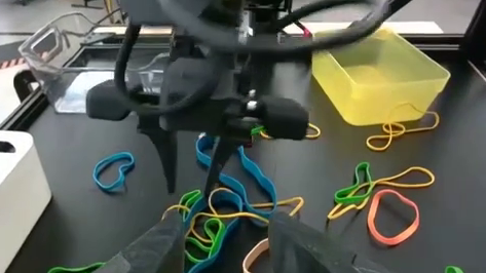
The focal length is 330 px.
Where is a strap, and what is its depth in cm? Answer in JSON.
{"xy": [124, 155], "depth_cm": 44.3}
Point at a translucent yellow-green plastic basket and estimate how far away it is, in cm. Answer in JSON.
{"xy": [405, 85], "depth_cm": 41.2}
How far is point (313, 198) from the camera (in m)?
0.372
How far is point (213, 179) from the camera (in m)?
0.313
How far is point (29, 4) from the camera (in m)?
3.852
